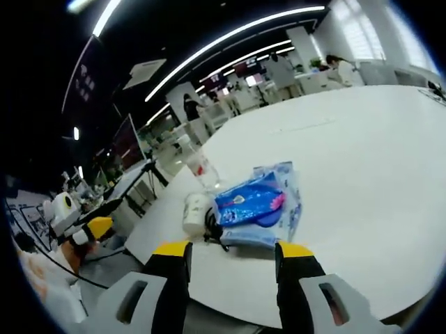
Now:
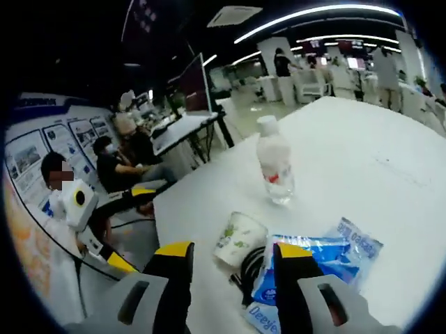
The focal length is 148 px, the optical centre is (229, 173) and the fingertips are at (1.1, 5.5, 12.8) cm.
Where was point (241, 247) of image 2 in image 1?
[198, 210]
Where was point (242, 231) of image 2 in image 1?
[194, 201]
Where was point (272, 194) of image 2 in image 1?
[207, 187]
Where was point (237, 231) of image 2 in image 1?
[191, 203]
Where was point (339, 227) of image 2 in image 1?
[254, 172]
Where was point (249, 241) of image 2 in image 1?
[201, 205]
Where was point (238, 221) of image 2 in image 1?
[189, 198]
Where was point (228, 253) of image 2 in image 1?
[192, 217]
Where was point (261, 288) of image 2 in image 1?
[221, 218]
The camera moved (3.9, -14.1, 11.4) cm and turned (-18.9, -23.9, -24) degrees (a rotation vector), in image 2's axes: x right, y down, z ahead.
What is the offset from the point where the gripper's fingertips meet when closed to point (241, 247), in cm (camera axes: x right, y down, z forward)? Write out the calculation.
Same point in image 1: (198, 210)
Lens distortion: too large to triangulate
Depth by eye ~ 20.1 cm
Right of the camera ~ 1.8 cm
Down from the camera ~ 11.1 cm
Offset = (right, down, depth) - fingertips = (1.8, 11.1, 20.1) - (1.1, 5.5, 12.8) = (0.7, 5.6, 7.3) cm
Between the fingers? no
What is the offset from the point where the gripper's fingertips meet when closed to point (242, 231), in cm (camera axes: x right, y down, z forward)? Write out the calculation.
Same point in image 1: (194, 201)
Lens distortion: small
With the camera's turn undone = (194, 201) rotated by (18.9, 23.9, 24) degrees = (257, 149)
Disparity in y = 149 - 231 = -82 px
Pixels from centre = 149 - 173 = -24 px
Depth = (focal length * move down - pixels from centre * move ahead) / disparity = (148 * (-14.1) - (-24) * 11.4) / (-82) = (-2086.8 - (-273.6)) / (-82) = -1813.2 / (-82) = 22.1 cm
Right of the camera ~ 2.0 cm
Down from the camera ~ 9.2 cm
Offset = (right, down, depth) - fingertips = (2.0, 9.2, 22.1) - (1.1, 5.5, 12.8) = (0.9, 3.7, 9.3) cm
Between the fingers? no
